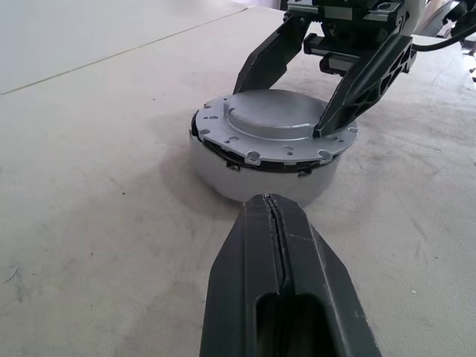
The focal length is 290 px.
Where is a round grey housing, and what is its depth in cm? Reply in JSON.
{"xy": [253, 144], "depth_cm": 15.4}
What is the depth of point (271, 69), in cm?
20.2
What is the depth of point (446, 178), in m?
0.20
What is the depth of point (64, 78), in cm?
27.3
